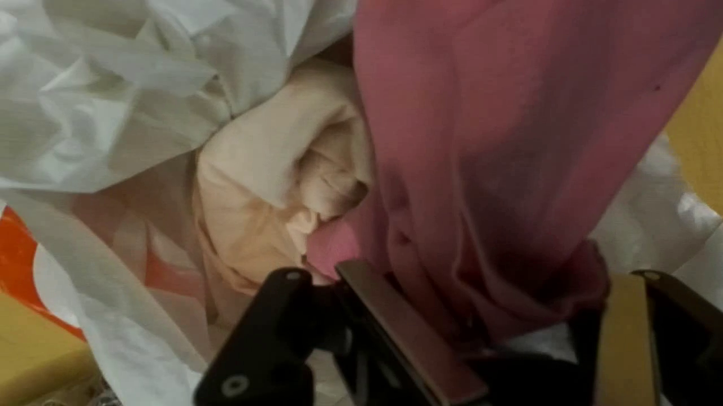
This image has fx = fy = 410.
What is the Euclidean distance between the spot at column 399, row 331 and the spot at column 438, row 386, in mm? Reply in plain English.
The distance from the spot at column 399, row 331 to the spot at column 438, row 386 is 19 mm.
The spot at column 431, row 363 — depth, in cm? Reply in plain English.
The spot at column 431, row 363 appears at a camera distance of 8.3 cm.
